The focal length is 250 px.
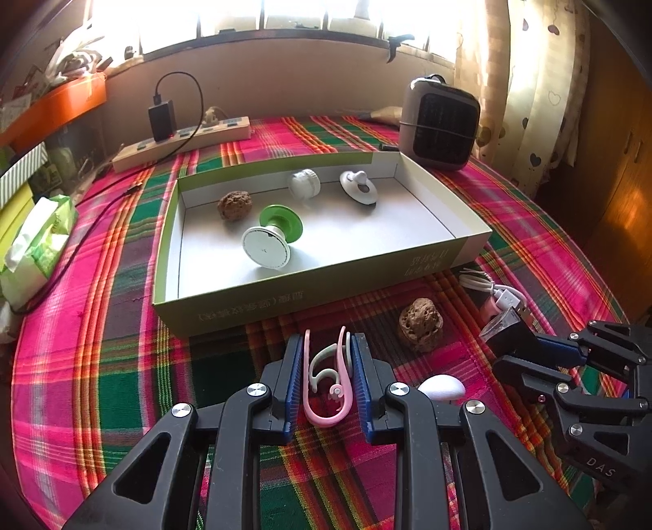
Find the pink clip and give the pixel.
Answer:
(326, 391)

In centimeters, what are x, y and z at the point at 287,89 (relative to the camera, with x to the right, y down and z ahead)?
(-8.6, -41.6, 43.7)

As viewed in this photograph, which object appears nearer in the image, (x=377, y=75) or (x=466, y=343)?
(x=466, y=343)

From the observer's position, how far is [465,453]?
0.171 ft

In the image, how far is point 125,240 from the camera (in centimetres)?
18.4

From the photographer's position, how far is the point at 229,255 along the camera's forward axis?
0.178 metres

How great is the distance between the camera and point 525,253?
218 millimetres

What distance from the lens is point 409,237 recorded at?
207 millimetres

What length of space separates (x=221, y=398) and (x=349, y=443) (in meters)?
0.070

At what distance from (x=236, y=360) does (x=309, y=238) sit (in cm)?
10.8

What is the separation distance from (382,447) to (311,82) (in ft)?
2.045

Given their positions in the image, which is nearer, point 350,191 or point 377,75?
point 350,191

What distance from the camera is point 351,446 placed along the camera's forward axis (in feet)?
0.338

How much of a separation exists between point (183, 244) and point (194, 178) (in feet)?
0.215

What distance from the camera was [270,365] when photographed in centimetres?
9.4

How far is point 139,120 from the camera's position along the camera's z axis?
359 millimetres

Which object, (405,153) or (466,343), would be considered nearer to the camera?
(466,343)

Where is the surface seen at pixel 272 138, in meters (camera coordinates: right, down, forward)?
(-0.087, -0.225, 0.358)
